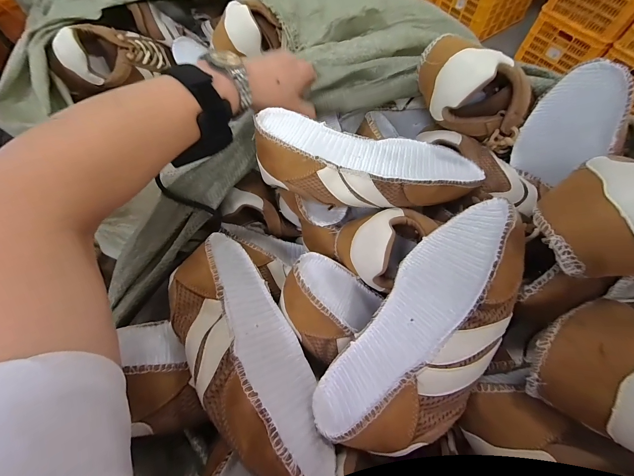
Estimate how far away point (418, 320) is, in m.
0.180
